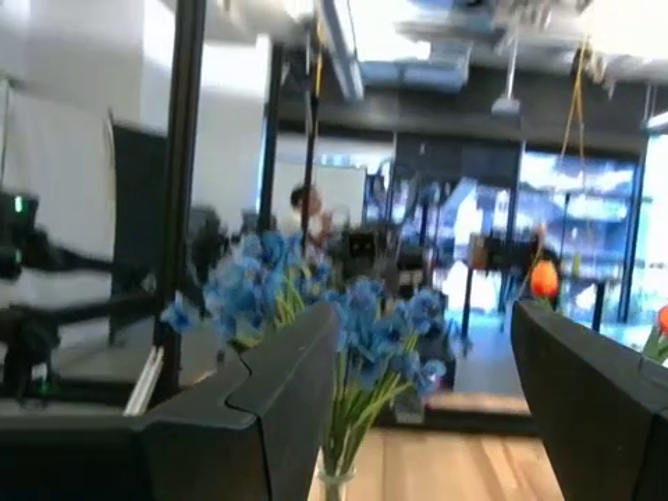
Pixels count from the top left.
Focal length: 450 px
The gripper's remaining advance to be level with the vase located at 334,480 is 0.185 m.
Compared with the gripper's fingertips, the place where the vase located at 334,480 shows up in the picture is lower.
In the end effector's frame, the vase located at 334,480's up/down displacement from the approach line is 0.257 m down.
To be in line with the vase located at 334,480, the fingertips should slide 0.058 m left.
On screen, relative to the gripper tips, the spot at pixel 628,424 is lower.
